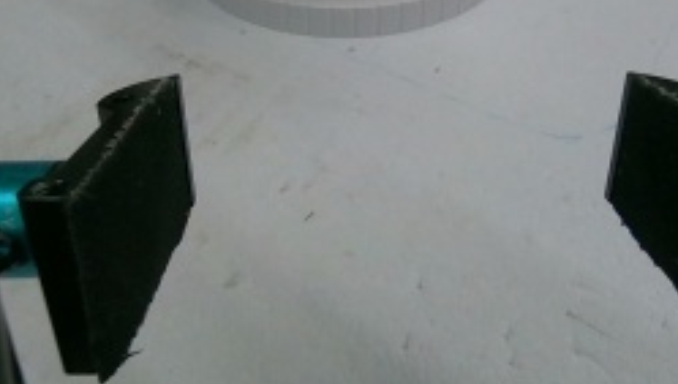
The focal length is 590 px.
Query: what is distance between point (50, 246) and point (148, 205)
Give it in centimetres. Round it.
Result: 2
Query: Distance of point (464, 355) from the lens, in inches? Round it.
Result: 6
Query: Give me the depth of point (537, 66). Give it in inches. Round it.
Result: 9
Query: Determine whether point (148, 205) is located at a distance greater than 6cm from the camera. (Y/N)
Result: Y
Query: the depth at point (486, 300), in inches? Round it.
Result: 7
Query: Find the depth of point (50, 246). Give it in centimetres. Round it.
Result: 7
